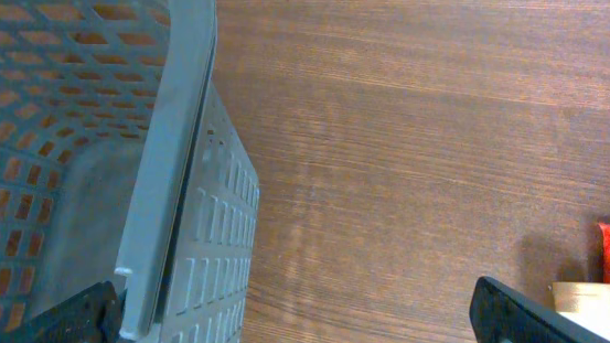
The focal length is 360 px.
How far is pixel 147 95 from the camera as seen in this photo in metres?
0.292

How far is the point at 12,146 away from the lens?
0.329 m

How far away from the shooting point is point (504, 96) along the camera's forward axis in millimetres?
401

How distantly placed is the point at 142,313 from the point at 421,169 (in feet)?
1.109

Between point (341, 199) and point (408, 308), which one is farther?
point (341, 199)

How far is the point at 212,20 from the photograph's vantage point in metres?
0.130

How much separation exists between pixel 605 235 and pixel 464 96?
0.625ft

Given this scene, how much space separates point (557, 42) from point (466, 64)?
4.07 inches

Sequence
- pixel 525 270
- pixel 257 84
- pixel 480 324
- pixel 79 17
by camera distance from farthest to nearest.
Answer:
pixel 257 84, pixel 525 270, pixel 79 17, pixel 480 324

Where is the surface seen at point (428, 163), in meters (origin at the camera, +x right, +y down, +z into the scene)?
(0.134, -0.008, 0.393)

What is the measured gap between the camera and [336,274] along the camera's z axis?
0.375m

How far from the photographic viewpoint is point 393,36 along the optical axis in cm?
43.8

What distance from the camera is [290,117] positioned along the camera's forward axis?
428mm

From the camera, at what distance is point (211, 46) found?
0.130 meters

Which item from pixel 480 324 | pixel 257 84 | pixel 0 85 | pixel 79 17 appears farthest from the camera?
pixel 257 84

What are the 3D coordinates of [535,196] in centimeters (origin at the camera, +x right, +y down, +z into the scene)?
(23.7, 2.6, 37.0)

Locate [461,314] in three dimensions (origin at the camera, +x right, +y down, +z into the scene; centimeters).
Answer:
(15.3, 14.0, 35.1)

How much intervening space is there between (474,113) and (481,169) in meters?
0.065

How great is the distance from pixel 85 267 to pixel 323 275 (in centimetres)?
25.4

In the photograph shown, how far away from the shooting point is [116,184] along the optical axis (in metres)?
0.396

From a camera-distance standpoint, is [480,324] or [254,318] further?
[254,318]

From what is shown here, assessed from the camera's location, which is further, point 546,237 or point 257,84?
point 257,84

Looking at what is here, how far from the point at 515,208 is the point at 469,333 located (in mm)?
133
